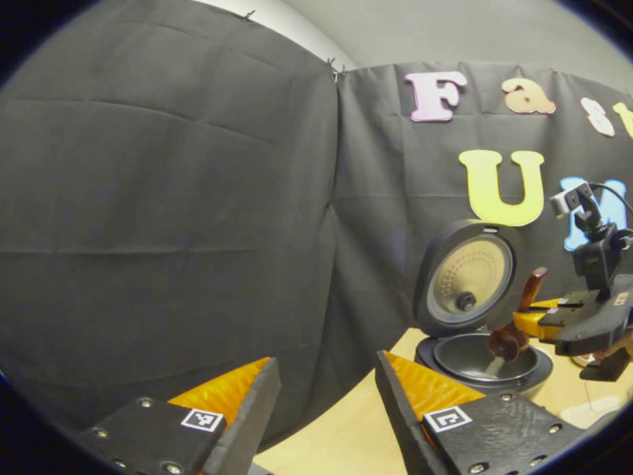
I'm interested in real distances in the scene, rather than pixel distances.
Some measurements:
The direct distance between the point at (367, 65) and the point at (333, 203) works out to one hundred inches.
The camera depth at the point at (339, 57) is eighty inches.
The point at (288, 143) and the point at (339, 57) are eighty-six inches apart.
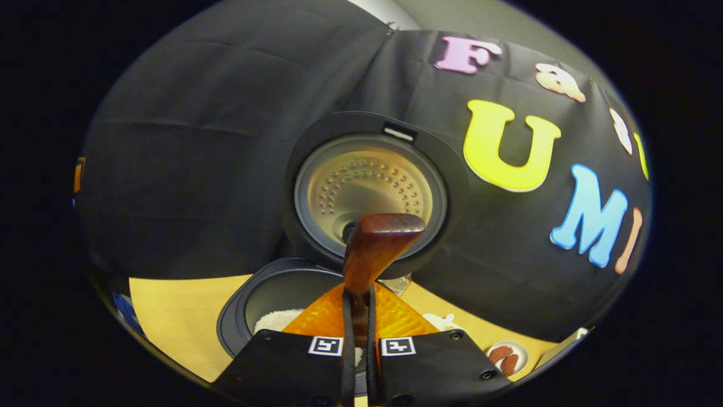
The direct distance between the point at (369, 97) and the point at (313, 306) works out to forty-three inches.
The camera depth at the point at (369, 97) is thirty-six inches.
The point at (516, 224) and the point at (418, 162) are twenty-one inches apart.
